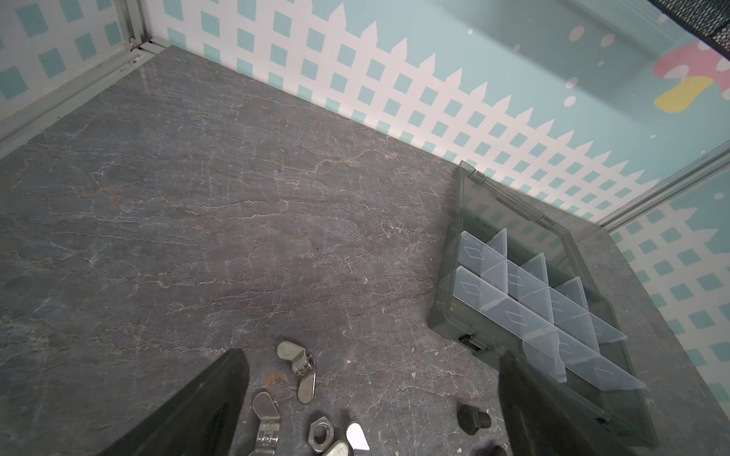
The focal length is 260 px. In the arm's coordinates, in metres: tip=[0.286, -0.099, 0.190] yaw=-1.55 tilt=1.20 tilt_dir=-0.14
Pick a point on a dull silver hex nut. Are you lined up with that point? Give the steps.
Dull silver hex nut: pixel (320, 425)
Spot straight below the gripper: (288, 416)
Gap right in the picture ≈ 0.027 m
Gap up in the picture ≈ -0.006 m
Picture right, in the arm's axes = (cos(yaw), sin(yaw)) = (cos(-1.55), sin(-1.55)) = (0.021, -1.000)
Picture up, in the arm's axes = (-sin(yaw), cos(yaw)) = (1.000, 0.021)
Move = gap right × picture right + gap up × picture up = 0.027 × (0.021, -1.000) + (-0.006) × (1.000, 0.021) = (-0.005, -0.027) m
New position = tip + move = (0.286, -0.099) + (-0.005, -0.027) = (0.281, -0.126) m
Distance to move = √((-0.005)² + (-0.027)²) = 0.027 m
Lined up (within 0.02 m)? 0.027 ≥ 0.02, so no
